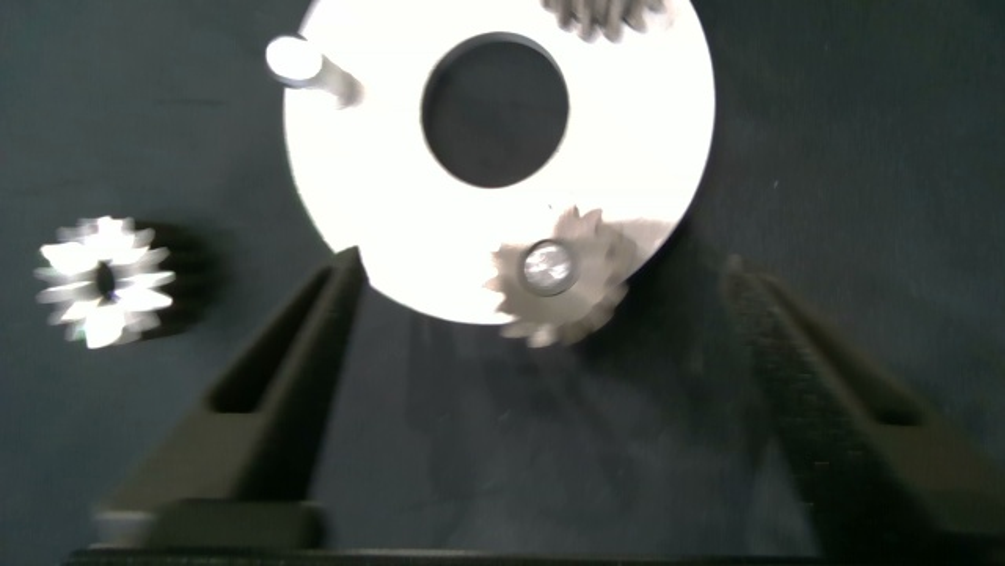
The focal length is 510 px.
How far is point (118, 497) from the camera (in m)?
0.064
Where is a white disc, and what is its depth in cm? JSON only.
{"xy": [660, 142], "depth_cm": 15.9}
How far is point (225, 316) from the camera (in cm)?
18.5
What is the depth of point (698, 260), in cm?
16.7
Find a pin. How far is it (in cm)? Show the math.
Pixel: (548, 266)
Edges: (549, 239), (549, 296)
Size in pixels = 296 - 239 = 57 px
True size ≈ 1.6 cm
Distance = focal length × true size / size in pixels = 510 × 1.6 / 57 = 14.3 cm
